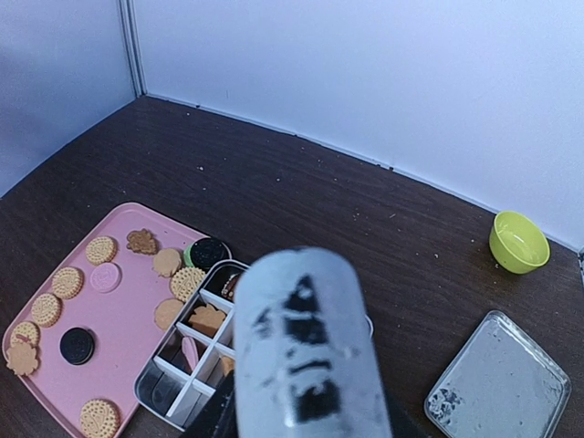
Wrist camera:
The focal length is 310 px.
To slip past the round golden cookie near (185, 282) without contact, should the gripper travel along the right or left part of the frame?
A) left B) right
B
Taking leftward in the camera view as positive, is the sideways position of the round golden cookie minus that of the gripper positive or negative?
A) negative B) positive
B
